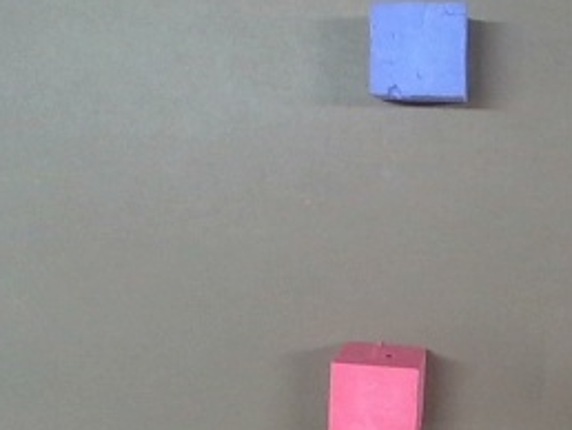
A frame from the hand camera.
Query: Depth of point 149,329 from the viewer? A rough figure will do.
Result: 26 in.
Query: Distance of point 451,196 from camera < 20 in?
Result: No.
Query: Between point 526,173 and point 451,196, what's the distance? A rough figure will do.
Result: 2 in.
